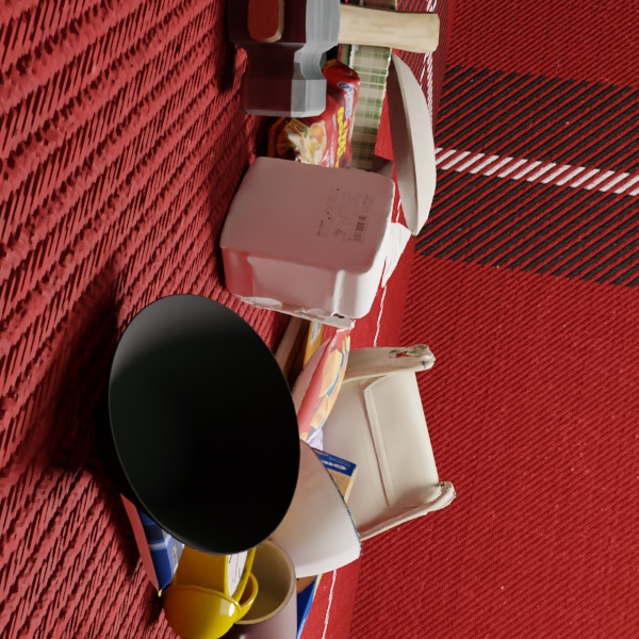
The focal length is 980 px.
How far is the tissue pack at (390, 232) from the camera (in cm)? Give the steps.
Opposite edges: (392, 166), (351, 320)
True span ≈ 18.0 cm
Span in pixels = √((392 − 351)² + (320 − 166)²) = 159 px
Distance from the camera = focal length × true span ÷ span in pixels = 980 × 18.0 ÷ 159 = 110.9 cm
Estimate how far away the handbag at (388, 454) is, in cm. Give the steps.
Opposite edges: (362, 347), (389, 529)
True span ≈ 22.2 cm
Span in pixels = √((389 − 362)² + (529 − 347)²) = 184 px
Distance from the camera = focal length × true span ÷ span in pixels = 980 × 22.2 ÷ 184 = 118.2 cm
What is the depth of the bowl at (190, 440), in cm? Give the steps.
Opposite edges: (205, 297), (205, 552)
True span ≈ 12.4 cm
Span in pixels = 552 − 297 = 255 px
Distance from the camera = focal length × true span ÷ span in pixels = 980 × 12.4 ÷ 255 = 47.7 cm
